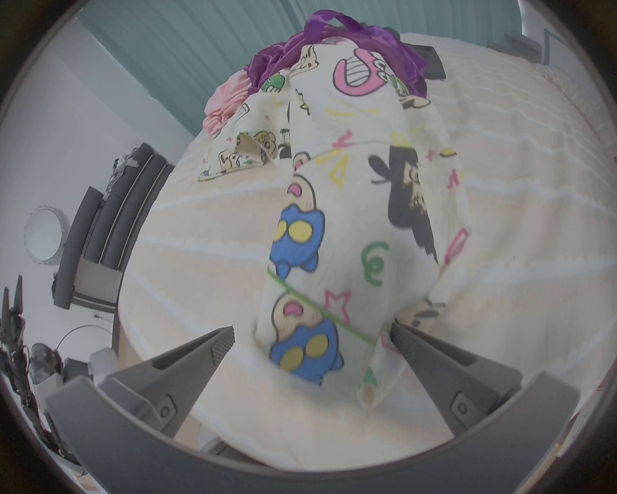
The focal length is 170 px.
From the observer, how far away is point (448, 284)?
74 mm

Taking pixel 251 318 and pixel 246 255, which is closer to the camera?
pixel 251 318

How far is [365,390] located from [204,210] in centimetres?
23.8

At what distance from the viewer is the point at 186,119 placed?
1.270 m

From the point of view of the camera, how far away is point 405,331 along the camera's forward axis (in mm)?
70

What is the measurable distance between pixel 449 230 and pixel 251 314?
0.469 feet

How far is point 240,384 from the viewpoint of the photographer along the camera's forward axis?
0.092 m

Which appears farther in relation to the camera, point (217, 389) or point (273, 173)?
point (273, 173)

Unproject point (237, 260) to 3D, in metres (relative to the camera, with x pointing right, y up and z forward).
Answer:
(-0.059, -0.012, 0.133)

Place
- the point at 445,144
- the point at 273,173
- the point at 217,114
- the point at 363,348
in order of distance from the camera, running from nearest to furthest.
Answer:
the point at 363,348 < the point at 445,144 < the point at 273,173 < the point at 217,114

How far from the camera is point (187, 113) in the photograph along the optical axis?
3.970ft

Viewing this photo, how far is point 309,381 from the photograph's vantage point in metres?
0.080

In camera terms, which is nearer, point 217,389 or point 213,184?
point 217,389

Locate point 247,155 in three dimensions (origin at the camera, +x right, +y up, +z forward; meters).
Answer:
(-0.069, 0.106, 0.171)

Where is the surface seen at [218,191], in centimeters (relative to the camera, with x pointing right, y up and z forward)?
(-11.6, 7.2, 19.2)

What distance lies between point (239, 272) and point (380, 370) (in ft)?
0.388

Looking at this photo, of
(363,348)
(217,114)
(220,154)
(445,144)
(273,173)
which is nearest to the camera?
(363,348)

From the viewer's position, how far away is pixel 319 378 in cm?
7.8

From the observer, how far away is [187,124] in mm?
1332

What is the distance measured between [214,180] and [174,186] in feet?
0.637

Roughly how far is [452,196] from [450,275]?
5.4cm

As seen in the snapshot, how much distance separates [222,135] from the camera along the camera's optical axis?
0.190 metres

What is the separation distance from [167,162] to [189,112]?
588mm
